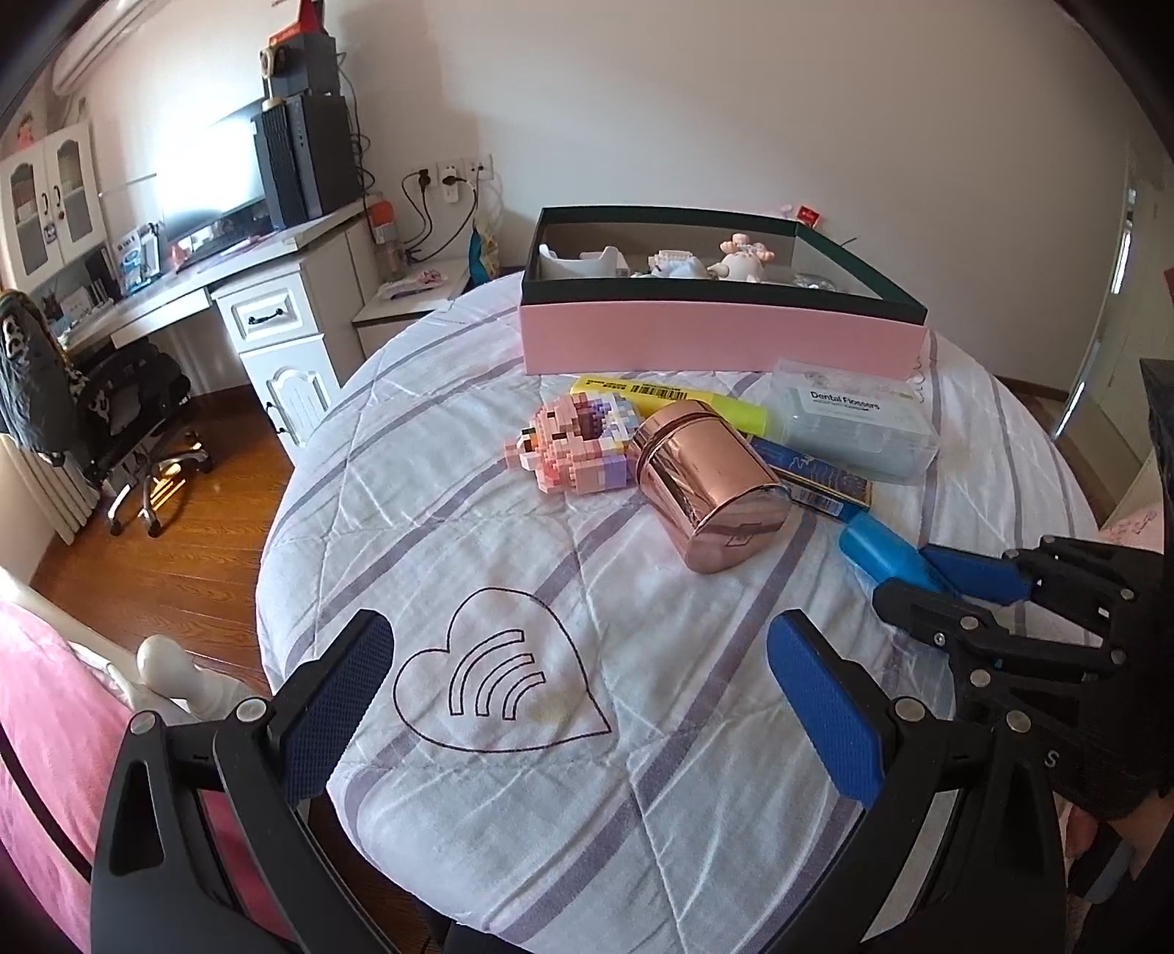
What width must the gripper clear to close on the pink brick toy located at (572,445) (centimeters)?
Answer:
4.9 cm.
Can you tell me which is farther away, the pink brick toy located at (572,445) or the yellow highlighter located at (646,395)?
Answer:
The yellow highlighter.
I'm wondering whether the rose-gold cylinder located at (719,501) is less wide than 2 cm. Write 1 for yes and 0 for no.
Answer:
0
In the real world, how long is the rose-gold cylinder located at (719,501) (centimeters)?
Answer:
6.6 cm.
Need the farther of the rose-gold cylinder located at (719,501) and the pink storage box located at (580,326) from the camera.
Answer:
The pink storage box.
